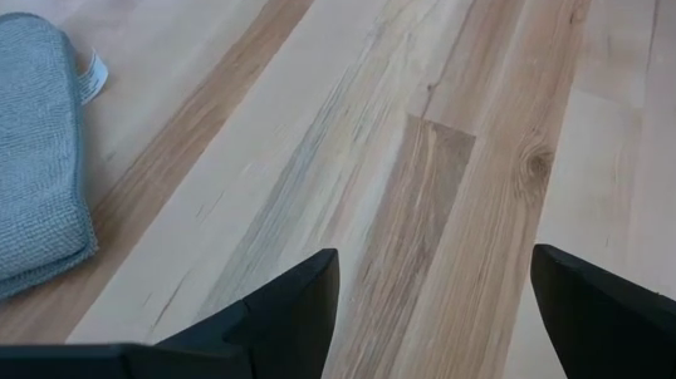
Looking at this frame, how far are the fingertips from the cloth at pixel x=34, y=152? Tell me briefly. The fingertips are 20.4cm from the cloth.
